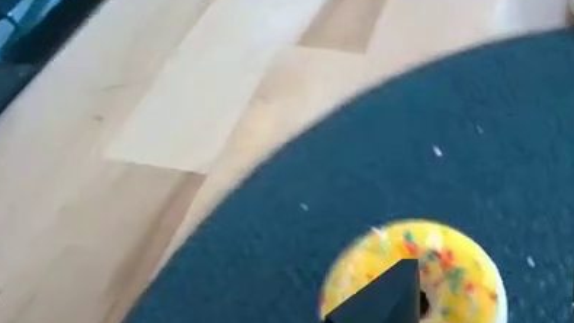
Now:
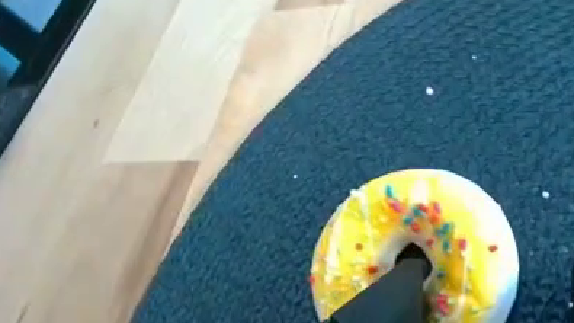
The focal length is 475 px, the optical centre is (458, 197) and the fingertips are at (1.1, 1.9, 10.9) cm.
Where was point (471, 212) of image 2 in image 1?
[479, 263]
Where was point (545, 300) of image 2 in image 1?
out of view
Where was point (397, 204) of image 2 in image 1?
[414, 247]
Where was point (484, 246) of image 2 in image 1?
[487, 293]
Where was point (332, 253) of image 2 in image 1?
[346, 277]
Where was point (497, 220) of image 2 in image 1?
[495, 276]
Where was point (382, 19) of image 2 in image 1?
[400, 78]
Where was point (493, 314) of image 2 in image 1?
out of view
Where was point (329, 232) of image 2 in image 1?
[346, 259]
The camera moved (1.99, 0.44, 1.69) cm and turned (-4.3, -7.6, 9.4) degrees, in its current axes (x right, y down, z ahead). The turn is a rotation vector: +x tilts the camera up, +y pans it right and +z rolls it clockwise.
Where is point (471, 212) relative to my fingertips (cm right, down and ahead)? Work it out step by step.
In image 1: (479, 263)
Lens distortion: small
Corrected for the turn = (479, 263) rotated by (4.3, 7.6, -9.4) degrees = (550, 218)
Shift in x = 550 - 471 = 79 px
Pixels from centre = 550 - 458 = 92 px
Depth = (focal length × move right - pixels from centre × move ahead) / shift = (475 × 1.99 - 92 × 1.69) / 79 = (945.25 - 155.48) / 79 = 789.77 / 79 = 10.0 cm
Right of the camera = (x - centre x) × depth / focal length = (471 - 458) × 10.0 / 475 = 0.3 cm
Down from the camera = (y - centre y) × depth / focal length = (212 - 197) × 10.0 / 475 = 0.3 cm
From the fingertips = (right, down, depth) - fingertips = (0.3, 0.3, 10.0) - (1.1, 1.9, 10.9) = (-0.8, -1.6, -0.9) cm
Between the fingers? maybe
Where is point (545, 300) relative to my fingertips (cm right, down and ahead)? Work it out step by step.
In image 1: out of view, so can't triangulate
Depth by eye ≈ 11.0 cm
Right of the camera = (x - centre x) × depth / focal length = (545 - 458) × 11.0 / 475 = 2.0 cm
Down from the camera = (y - centre y) × depth / focal length = (300 - 197) × 11.0 / 475 = 2.4 cm
From the fingertips = (right, down, depth) - fingertips = (2.0, 2.4, 11.0) - (1.1, 1.9, 10.9) = (0.9, 0.5, 0.1) cm
Between the fingers? yes
